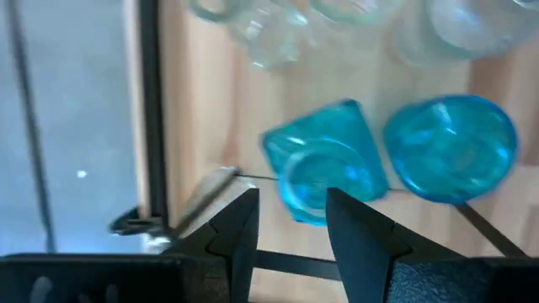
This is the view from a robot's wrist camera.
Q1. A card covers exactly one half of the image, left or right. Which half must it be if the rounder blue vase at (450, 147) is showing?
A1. Left.

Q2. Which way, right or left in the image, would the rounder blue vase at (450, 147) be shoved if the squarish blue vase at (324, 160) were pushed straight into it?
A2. Right.

